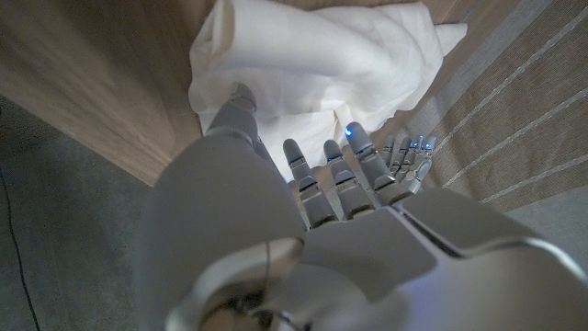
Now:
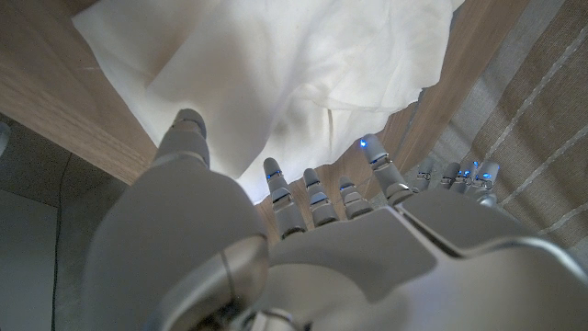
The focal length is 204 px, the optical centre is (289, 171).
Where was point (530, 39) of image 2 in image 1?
[473, 76]
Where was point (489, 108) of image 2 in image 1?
[435, 121]
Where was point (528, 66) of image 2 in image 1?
[468, 96]
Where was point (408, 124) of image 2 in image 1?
[379, 130]
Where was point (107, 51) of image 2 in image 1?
[206, 102]
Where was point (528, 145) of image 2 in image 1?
[456, 154]
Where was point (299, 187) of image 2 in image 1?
[292, 183]
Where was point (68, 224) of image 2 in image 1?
out of view
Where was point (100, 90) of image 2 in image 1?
[183, 128]
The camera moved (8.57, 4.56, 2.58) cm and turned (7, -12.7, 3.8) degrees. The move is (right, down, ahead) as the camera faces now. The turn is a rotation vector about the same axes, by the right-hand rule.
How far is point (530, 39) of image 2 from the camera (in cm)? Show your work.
In image 1: (473, 76)
Lens distortion: small, but non-square pixels can throw off triangulation
Estimated depth ~ 43.3 cm
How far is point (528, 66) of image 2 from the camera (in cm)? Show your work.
In image 1: (468, 96)
Lens distortion: small, but non-square pixels can throw off triangulation
Estimated depth ~ 45.7 cm
